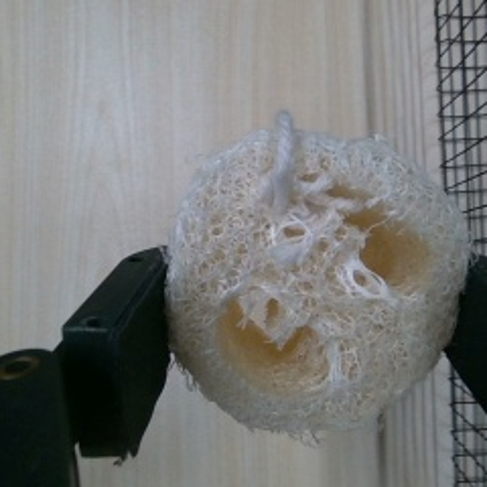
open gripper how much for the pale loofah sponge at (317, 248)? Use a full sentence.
The pale loofah sponge at (317, 248) has a width of 5.0 centimetres.
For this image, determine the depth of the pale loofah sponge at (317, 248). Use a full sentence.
The depth of the pale loofah sponge at (317, 248) is 7.1 centimetres.
